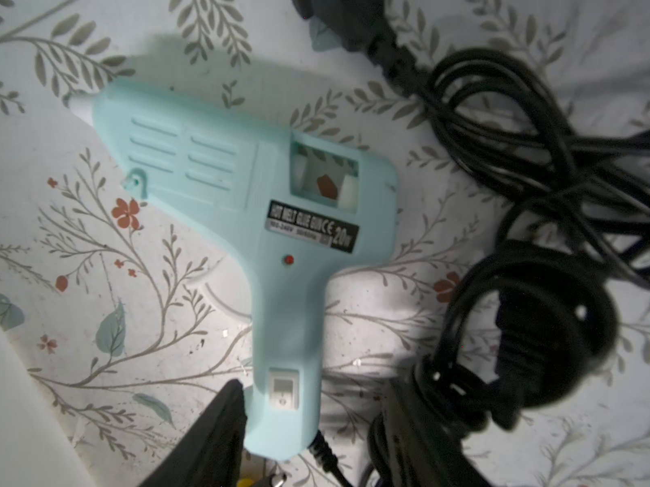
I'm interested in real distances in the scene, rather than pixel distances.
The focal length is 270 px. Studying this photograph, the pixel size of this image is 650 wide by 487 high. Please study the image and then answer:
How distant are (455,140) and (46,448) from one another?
25.5cm

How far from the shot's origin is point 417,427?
7.1 centimetres

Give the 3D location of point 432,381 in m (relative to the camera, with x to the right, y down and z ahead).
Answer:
(0.040, 0.048, 0.103)

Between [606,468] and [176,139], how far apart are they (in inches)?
8.86

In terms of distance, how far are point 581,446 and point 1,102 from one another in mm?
285

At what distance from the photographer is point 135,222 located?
0.114 m

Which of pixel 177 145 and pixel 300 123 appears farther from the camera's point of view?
pixel 300 123

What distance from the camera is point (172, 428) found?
14.8cm

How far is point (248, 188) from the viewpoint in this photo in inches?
3.09

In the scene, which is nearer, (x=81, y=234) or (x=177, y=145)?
(x=177, y=145)

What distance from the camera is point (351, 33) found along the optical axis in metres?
0.078

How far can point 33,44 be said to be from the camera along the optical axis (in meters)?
0.096

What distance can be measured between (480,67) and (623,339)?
118 mm

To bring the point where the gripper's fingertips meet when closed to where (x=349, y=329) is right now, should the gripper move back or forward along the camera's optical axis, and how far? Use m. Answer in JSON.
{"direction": "forward", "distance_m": 0.026}

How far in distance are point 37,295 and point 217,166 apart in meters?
0.127

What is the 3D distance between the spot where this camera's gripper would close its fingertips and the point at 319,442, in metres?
0.033

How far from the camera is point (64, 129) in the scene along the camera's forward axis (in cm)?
10.4

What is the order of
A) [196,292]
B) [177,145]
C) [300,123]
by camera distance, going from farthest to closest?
[196,292]
[300,123]
[177,145]

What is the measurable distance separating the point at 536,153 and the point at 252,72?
10.2cm

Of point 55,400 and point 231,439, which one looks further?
point 55,400

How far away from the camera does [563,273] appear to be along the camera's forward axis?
0.255 ft

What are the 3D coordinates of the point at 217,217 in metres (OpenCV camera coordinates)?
(-0.032, -0.007, 0.081)

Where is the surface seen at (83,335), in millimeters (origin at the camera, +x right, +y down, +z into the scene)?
(-120, 43, 133)

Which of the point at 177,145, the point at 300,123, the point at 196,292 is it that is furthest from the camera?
the point at 196,292

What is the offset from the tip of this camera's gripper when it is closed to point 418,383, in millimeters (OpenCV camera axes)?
(36, 0, 7)

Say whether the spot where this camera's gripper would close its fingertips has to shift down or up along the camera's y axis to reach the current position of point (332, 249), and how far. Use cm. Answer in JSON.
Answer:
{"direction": "up", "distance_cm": 4.7}

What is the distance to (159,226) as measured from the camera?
114mm
